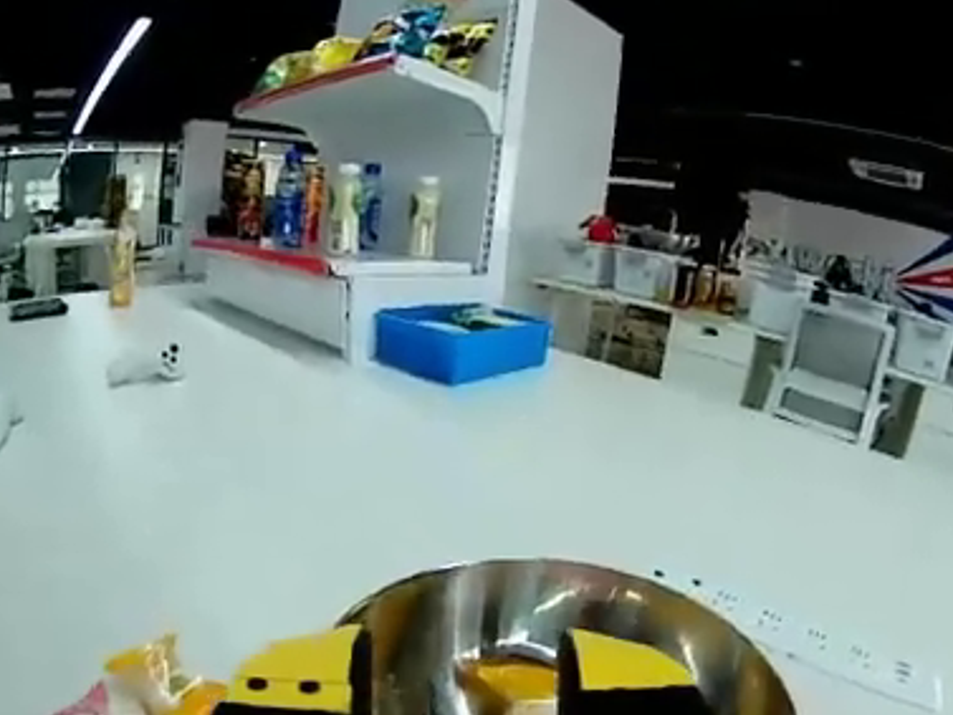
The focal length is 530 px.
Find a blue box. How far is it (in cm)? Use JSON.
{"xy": [456, 357], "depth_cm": 81.7}
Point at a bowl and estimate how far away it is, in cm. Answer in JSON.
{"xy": [433, 622], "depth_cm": 23.4}
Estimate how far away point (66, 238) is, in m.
4.413
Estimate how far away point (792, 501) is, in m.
0.543
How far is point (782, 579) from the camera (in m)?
0.395
